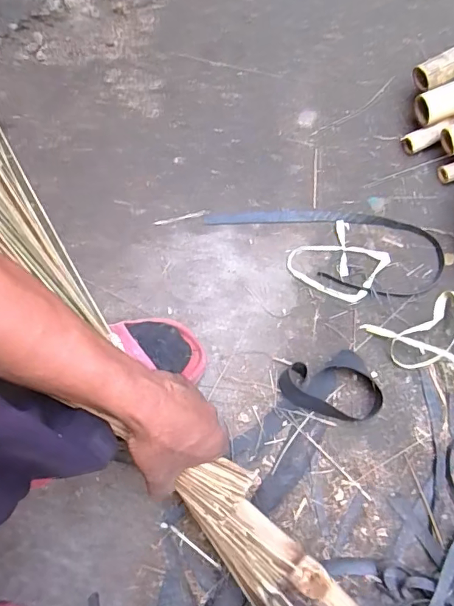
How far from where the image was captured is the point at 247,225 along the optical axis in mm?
633

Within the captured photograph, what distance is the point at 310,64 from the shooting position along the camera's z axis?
0.691 meters

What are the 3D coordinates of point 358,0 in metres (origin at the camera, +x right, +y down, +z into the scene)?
(0.194, -0.444, 0.707)

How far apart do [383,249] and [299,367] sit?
196 millimetres

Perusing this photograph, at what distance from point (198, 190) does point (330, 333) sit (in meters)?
0.255

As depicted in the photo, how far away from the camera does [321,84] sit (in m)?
0.684

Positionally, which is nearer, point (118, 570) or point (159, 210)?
point (118, 570)

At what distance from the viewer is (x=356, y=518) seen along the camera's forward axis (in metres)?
0.554

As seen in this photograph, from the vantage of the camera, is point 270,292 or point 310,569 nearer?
point 310,569

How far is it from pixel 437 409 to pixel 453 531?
13.6 cm

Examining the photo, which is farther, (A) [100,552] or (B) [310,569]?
(A) [100,552]

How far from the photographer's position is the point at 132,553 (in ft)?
1.798

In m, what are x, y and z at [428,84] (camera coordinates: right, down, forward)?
(0.261, -0.283, 0.625)

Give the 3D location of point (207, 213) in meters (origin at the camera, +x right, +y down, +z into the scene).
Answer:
(-0.026, -0.119, 0.637)

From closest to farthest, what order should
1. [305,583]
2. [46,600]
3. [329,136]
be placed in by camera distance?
1. [305,583]
2. [46,600]
3. [329,136]

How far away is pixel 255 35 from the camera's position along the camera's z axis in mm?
705

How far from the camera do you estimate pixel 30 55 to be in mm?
731

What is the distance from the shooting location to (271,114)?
67.4 centimetres

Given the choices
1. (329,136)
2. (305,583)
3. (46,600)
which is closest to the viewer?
(305,583)

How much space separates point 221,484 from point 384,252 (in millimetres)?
356

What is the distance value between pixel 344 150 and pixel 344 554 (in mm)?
507

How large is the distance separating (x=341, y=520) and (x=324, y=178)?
429mm

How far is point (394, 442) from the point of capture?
573 mm
